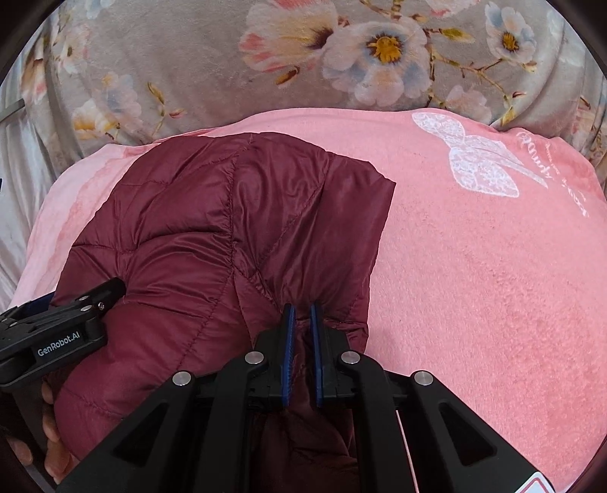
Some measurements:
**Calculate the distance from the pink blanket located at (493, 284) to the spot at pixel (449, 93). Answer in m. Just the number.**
0.443

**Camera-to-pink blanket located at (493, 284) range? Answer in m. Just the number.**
0.139

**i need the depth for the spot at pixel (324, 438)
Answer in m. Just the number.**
0.080

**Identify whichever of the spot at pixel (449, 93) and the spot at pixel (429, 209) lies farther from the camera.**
spot at pixel (449, 93)

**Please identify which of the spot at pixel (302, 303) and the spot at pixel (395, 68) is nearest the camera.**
spot at pixel (302, 303)

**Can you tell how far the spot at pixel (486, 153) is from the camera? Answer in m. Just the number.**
0.273

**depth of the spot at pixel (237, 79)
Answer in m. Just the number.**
0.343

